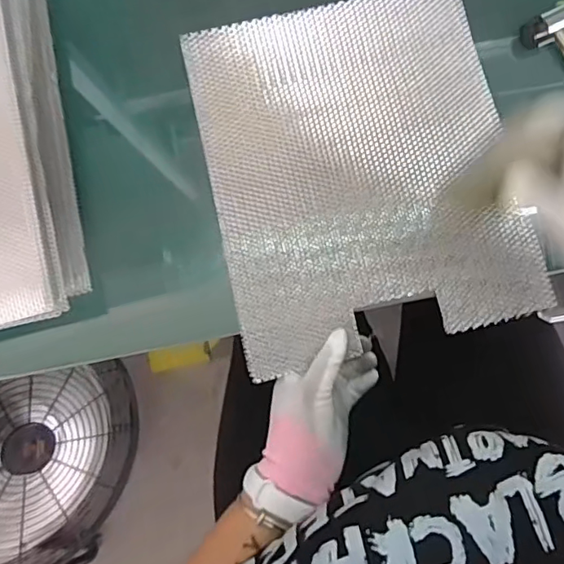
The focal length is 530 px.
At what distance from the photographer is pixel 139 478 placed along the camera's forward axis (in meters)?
1.184

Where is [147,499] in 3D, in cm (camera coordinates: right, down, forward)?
(-26.9, 44.5, 118.9)

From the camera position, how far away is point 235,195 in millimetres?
488

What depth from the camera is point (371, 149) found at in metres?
0.484

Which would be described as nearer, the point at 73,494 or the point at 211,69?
the point at 211,69

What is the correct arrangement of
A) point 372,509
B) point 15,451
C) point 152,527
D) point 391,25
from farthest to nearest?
point 152,527 > point 15,451 > point 391,25 > point 372,509

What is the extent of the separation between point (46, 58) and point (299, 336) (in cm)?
35.3

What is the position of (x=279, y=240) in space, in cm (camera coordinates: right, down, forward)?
(0.1, -4.0, 48.0)

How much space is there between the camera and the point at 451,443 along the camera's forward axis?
349 mm

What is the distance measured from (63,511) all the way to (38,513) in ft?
0.131

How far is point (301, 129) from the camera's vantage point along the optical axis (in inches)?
19.39

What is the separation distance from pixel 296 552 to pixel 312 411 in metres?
0.123

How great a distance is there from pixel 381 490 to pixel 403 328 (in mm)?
420

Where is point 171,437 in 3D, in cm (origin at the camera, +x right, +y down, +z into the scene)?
(-22.7, 32.8, 121.5)

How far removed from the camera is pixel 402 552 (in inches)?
11.72

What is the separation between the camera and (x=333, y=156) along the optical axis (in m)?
0.486

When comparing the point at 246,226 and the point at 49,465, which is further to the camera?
the point at 49,465

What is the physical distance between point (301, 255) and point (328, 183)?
72 millimetres

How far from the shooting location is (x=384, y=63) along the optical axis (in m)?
0.484

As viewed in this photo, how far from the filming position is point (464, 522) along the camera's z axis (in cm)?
31.1

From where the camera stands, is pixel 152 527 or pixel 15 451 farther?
pixel 152 527

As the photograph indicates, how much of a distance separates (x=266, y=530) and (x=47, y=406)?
684 mm

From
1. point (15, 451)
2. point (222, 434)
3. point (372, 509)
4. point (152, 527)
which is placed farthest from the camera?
point (152, 527)
